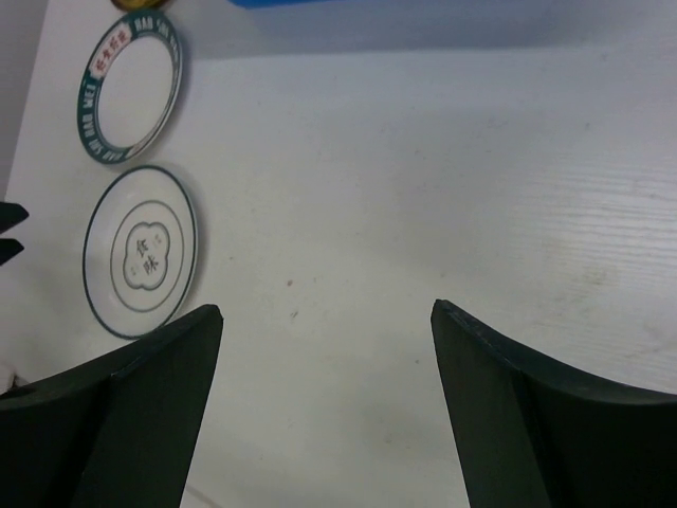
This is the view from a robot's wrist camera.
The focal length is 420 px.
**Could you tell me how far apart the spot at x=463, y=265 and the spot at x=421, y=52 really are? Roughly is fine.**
17 centimetres

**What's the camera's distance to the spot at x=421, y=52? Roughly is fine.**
32 centimetres

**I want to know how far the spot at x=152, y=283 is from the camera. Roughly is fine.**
43 centimetres

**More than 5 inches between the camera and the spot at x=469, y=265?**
yes

